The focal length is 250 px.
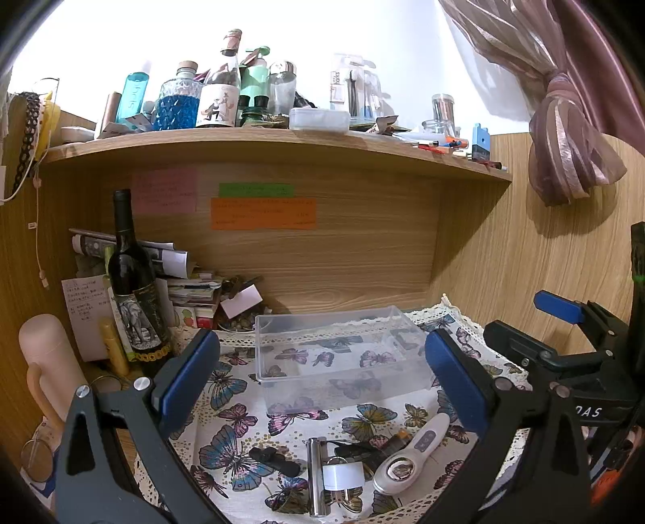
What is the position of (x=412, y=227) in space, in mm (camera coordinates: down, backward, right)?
(-77, -558, 212)

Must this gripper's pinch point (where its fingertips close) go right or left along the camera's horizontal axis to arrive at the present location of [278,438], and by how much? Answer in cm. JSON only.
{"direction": "left", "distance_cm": 5.2}

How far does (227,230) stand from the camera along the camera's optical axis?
45.0 cm

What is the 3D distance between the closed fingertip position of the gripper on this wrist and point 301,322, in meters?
0.303

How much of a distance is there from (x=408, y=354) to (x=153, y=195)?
56.3 cm

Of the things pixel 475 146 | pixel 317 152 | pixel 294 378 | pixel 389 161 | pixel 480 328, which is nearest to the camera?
pixel 294 378

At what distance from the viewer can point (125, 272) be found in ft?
0.806

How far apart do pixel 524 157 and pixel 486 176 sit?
0.094 meters

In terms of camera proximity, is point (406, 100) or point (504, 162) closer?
point (504, 162)

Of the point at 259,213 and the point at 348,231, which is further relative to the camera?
the point at 348,231

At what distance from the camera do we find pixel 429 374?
1.058ft

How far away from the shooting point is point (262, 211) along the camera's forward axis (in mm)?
460

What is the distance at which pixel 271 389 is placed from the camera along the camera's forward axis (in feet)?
0.840

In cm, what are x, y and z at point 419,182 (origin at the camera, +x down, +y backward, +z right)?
(-18.2, -53.0, 22.7)

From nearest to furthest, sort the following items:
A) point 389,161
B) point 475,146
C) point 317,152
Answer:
point 317,152 < point 389,161 < point 475,146

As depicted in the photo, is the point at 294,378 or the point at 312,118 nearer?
the point at 312,118

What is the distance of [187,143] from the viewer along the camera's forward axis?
220 mm

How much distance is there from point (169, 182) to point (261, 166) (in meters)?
0.184

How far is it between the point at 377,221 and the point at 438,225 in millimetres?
175

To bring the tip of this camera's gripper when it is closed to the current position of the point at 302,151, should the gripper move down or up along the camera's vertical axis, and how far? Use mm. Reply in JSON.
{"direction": "up", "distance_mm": 176}

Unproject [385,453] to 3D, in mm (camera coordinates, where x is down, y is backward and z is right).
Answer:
(216, -207, 71)

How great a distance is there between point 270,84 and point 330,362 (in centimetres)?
46.6

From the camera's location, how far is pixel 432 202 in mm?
554

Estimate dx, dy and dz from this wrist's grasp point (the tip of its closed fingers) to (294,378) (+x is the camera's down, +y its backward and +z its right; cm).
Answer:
(10.1, -12.9, -3.2)

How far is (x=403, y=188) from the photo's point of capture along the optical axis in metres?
0.524

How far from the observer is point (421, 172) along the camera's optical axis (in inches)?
18.13

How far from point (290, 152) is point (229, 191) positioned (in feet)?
0.584
